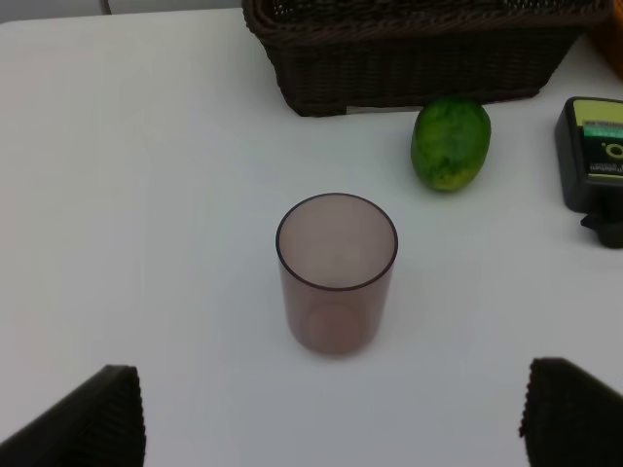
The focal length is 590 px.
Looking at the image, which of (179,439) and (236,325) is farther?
(236,325)

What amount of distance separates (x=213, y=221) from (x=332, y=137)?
0.443 feet

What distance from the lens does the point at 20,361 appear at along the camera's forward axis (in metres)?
0.406

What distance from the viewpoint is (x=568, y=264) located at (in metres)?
0.447

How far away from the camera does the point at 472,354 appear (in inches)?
15.94

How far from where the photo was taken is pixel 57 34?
626mm

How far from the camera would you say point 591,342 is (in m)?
0.408

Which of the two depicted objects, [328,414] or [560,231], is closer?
[328,414]

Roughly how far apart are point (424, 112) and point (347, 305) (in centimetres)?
20.8

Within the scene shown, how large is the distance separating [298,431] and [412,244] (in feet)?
0.551

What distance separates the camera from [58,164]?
1.687 feet

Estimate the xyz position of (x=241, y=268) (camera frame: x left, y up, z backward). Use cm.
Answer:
(5.2, -2.8, -44.9)

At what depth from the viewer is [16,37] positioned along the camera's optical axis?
0.625 m

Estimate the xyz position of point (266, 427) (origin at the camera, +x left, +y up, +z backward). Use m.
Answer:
(0.028, -0.125, -0.377)

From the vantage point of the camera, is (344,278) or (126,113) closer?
(344,278)

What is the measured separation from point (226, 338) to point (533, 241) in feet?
0.804

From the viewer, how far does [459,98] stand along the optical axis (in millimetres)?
473
